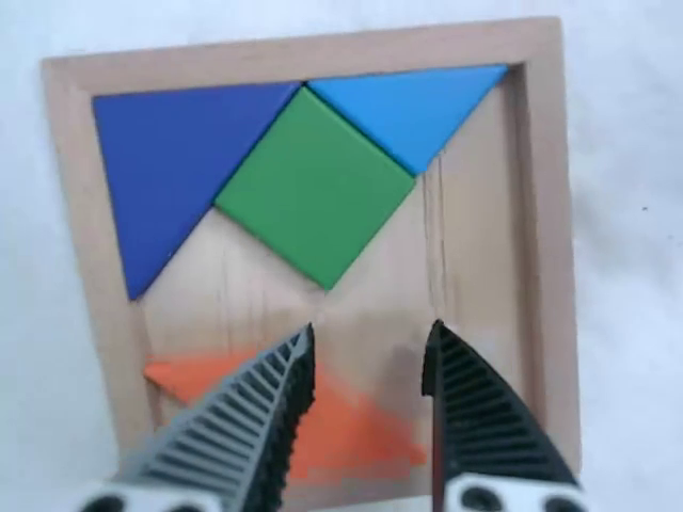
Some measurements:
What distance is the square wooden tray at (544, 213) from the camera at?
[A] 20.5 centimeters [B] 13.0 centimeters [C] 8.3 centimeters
[B]
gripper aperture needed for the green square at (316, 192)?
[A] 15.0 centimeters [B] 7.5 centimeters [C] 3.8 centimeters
[C]
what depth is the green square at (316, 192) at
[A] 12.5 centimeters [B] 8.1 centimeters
[A]
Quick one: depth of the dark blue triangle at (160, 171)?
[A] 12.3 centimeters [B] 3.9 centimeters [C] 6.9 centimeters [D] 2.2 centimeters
[A]
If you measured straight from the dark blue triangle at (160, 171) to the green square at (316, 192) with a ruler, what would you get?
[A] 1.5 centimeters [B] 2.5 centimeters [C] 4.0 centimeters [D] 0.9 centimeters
[C]
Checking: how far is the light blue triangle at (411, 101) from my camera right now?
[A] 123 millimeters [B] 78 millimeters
[A]
